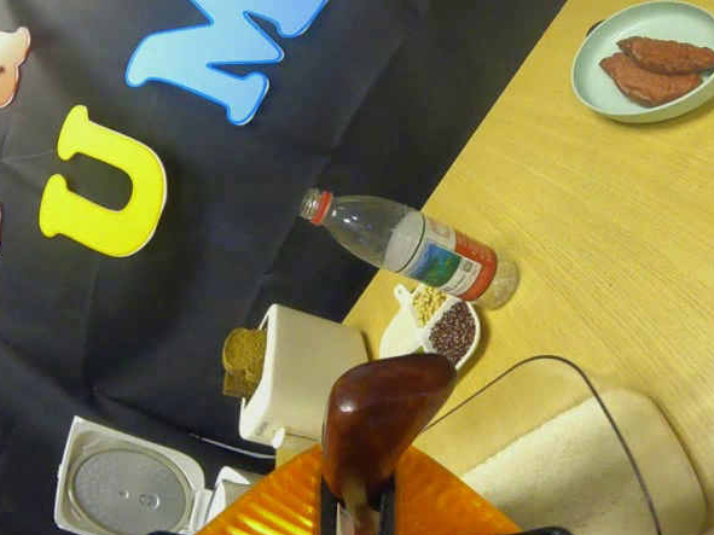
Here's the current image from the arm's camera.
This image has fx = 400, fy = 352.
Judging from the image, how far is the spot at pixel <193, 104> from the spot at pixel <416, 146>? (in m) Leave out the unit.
0.436
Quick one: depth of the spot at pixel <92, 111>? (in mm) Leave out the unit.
598
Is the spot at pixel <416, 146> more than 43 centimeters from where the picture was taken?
yes
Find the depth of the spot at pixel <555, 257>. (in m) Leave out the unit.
0.348
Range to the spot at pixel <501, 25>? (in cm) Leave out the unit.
54.9
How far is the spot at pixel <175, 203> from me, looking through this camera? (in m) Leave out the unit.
0.718
